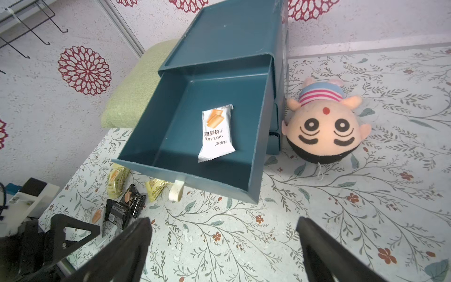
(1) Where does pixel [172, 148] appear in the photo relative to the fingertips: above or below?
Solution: above
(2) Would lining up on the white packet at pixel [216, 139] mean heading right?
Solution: no
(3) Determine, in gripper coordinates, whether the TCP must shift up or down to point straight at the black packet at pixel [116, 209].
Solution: down
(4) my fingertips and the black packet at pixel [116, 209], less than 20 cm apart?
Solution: no
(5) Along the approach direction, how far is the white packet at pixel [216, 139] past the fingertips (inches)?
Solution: approx. 5.3 in
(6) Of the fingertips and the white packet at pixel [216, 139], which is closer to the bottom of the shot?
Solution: the fingertips
